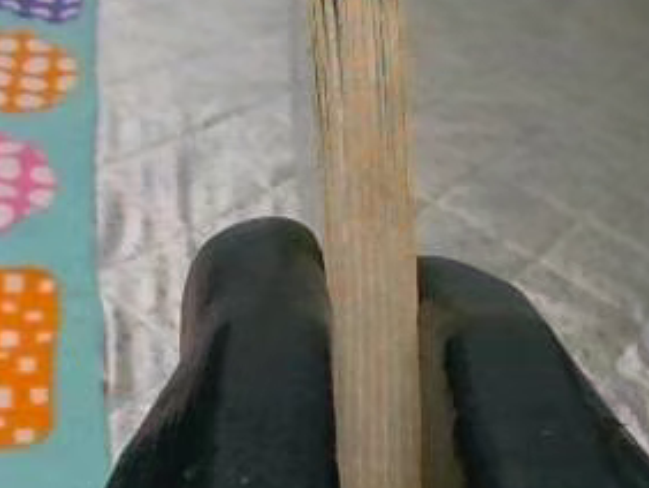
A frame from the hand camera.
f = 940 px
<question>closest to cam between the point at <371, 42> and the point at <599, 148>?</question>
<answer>the point at <371, 42></answer>
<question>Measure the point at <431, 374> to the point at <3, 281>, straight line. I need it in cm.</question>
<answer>~52.2 centimetres</answer>
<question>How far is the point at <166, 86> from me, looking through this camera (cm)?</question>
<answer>~79.6 centimetres</answer>
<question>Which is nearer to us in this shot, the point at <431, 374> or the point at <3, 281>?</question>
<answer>the point at <431, 374></answer>
